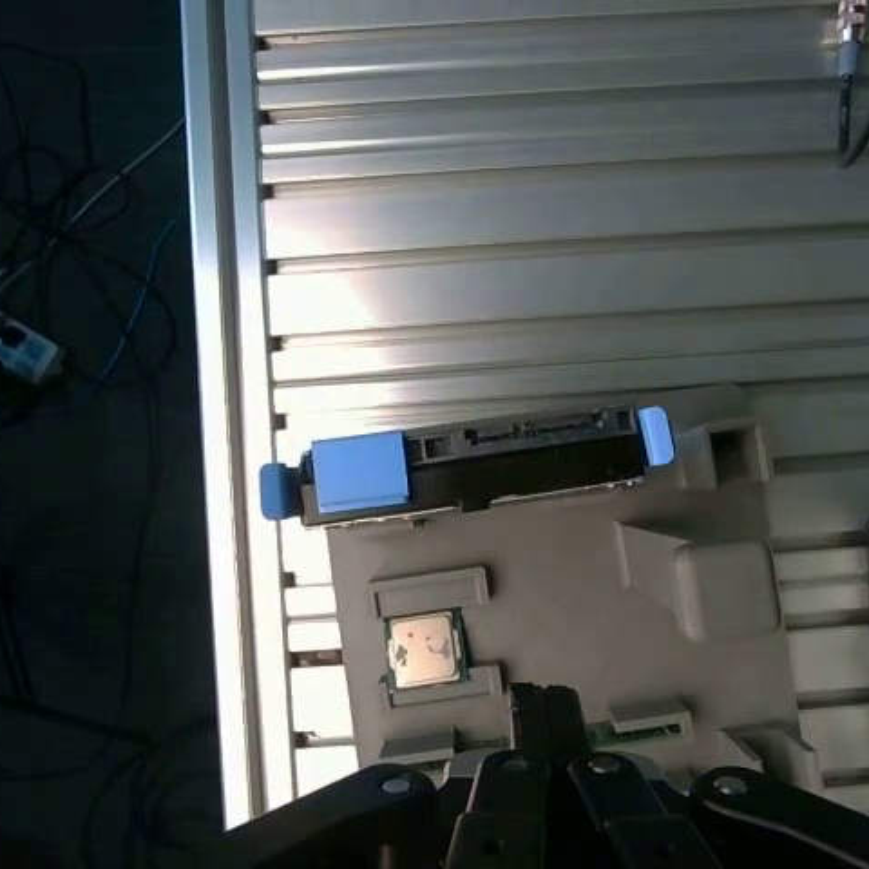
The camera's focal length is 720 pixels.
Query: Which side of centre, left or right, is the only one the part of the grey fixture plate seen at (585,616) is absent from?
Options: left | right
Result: left
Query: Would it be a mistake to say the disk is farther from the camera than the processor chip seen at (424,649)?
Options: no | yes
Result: yes
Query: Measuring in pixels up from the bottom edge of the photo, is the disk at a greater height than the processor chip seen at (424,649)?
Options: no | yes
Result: yes
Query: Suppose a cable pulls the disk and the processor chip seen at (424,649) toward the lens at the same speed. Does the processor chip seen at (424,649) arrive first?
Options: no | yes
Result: no
